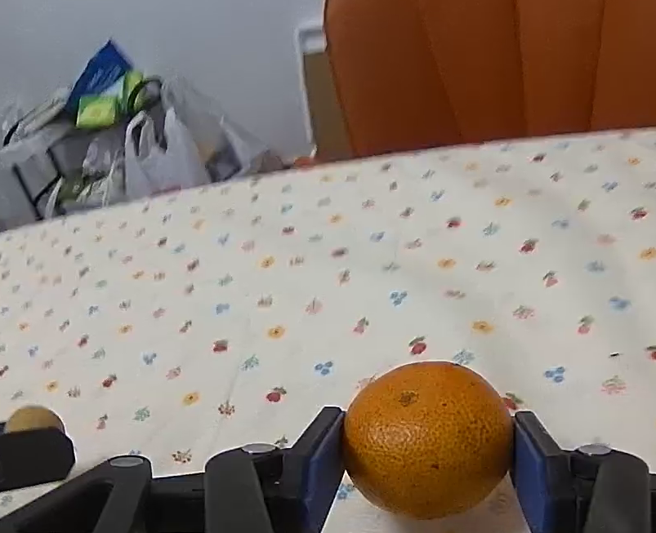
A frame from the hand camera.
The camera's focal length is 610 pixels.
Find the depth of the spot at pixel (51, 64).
about 1987 millimetres
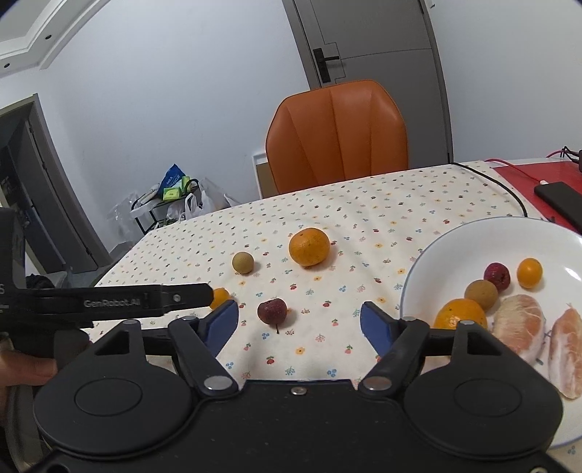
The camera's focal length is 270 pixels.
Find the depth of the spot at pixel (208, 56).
about 1490 millimetres
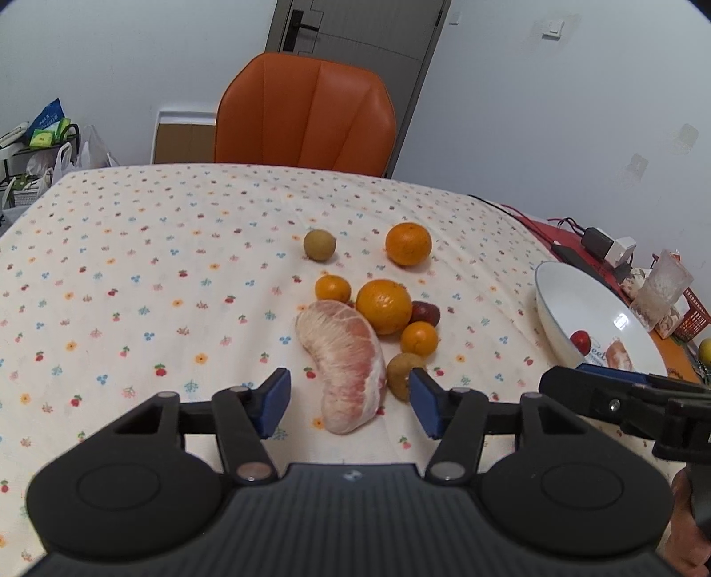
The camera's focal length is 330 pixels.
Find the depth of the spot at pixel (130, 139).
about 1345 millimetres
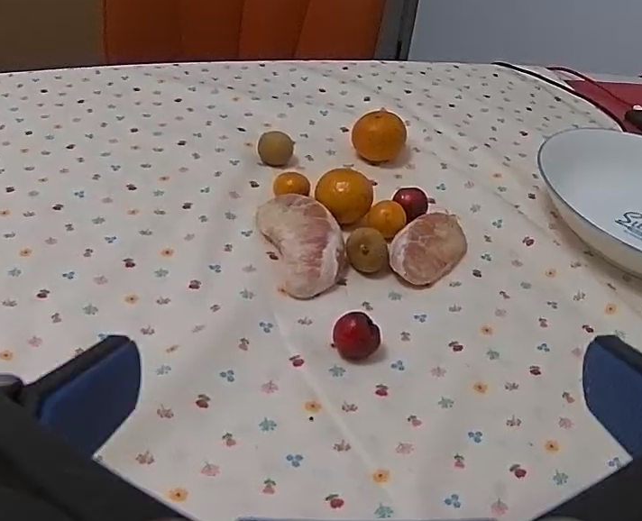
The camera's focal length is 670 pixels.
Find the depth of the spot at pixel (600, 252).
about 444 millimetres
